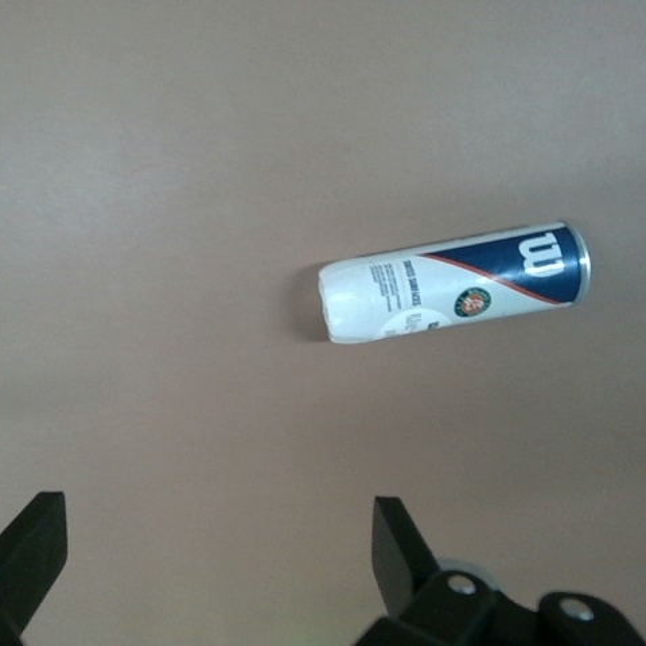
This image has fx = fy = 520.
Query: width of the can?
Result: 7.0 centimeters, roughly.
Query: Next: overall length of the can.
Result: 21.6 centimeters, roughly.
